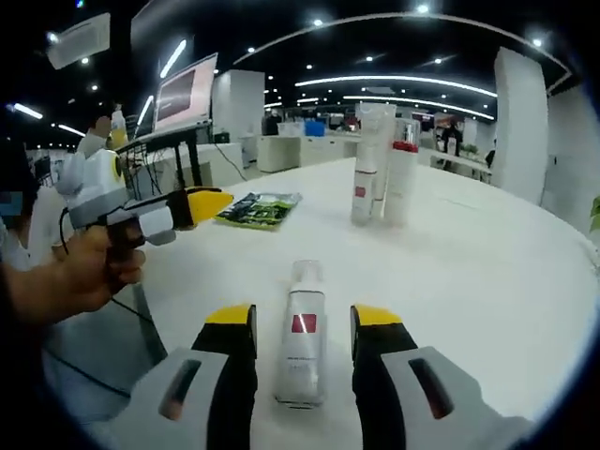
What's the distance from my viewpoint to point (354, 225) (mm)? 315mm.
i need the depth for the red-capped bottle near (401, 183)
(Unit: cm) 26.3cm.
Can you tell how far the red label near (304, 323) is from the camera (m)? 0.132m.
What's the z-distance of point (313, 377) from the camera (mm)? 100mm.
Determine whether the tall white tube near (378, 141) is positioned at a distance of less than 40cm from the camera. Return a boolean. True
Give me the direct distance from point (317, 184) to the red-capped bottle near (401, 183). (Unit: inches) 11.3in.
